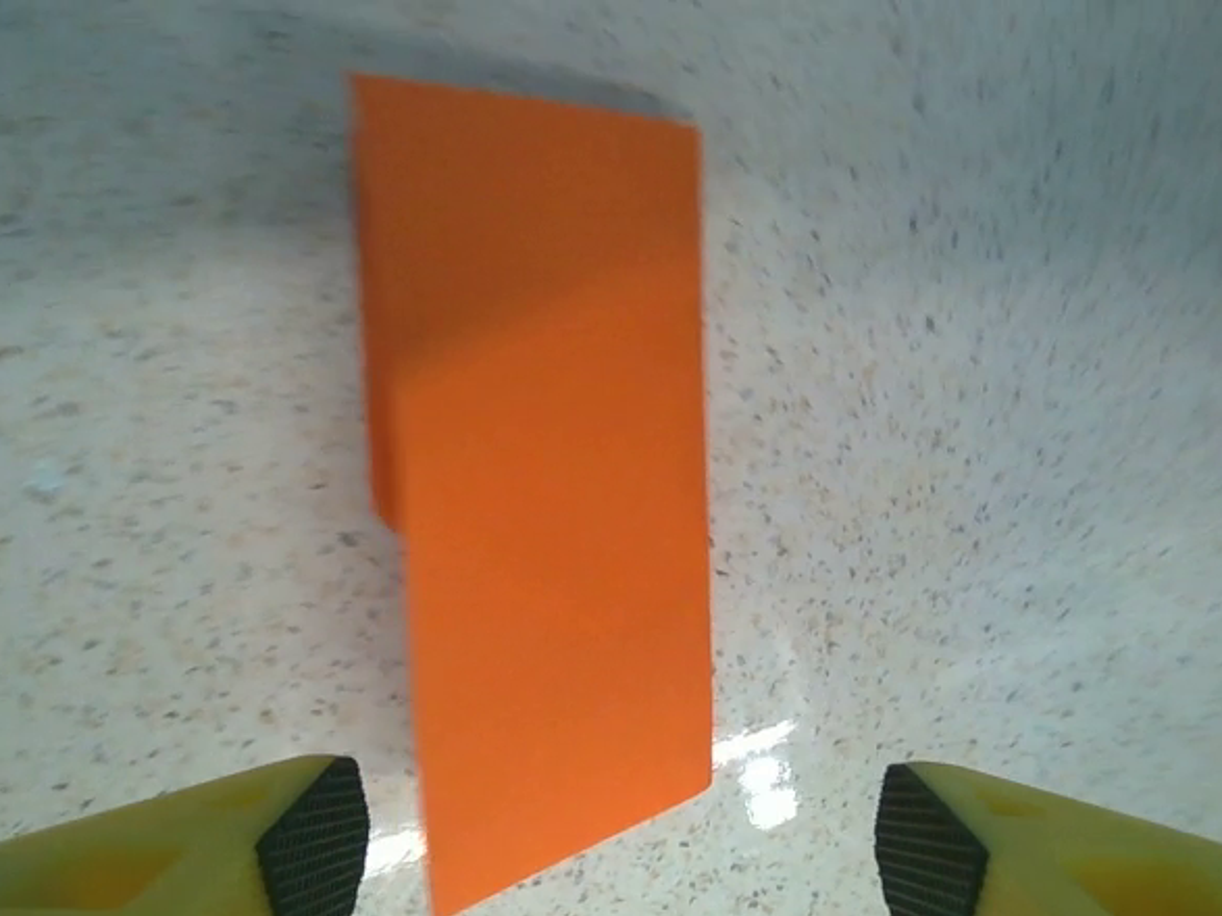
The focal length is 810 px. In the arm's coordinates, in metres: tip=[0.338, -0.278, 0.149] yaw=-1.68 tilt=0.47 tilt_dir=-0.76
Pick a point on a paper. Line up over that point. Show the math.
Paper: pixel (538, 479)
Where the gripper would land: (497, 602)
Gap right in the image ≈ 0.011 m
Gap up in the image ≈ 0.028 m
Image right, in the arm's axes = (cos(yaw), sin(yaw)) = (cos(-1.68), sin(-1.68)) = (-0.109, -0.994)
Image up, in the arm's axes = (-sin(yaw), cos(yaw)) = (0.994, -0.109)
Move = gap right × image right + gap up × image up = 0.011 × (-0.109, -0.994) + 0.028 × (0.994, -0.109) = (0.027, -0.014) m
Goal = tip + move = (0.338, -0.278) + (0.027, -0.014) = (0.365, -0.292) m
Length of the move = √(0.027² + (-0.014)²) = 0.030 m
Lined up already (within 0.02 m)? 0.030 ≥ 0.02, so no
